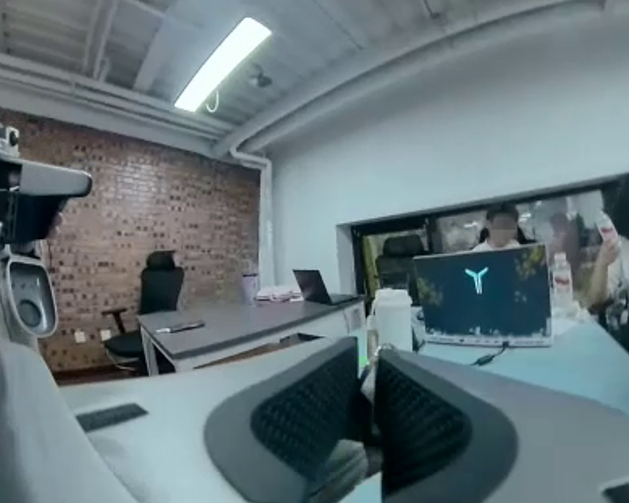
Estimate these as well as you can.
depth to the spot at [485, 287] ... 0.50 meters
white cup (x, y) ... [388, 322]
the spot at [319, 198] depth ... 2.51 meters
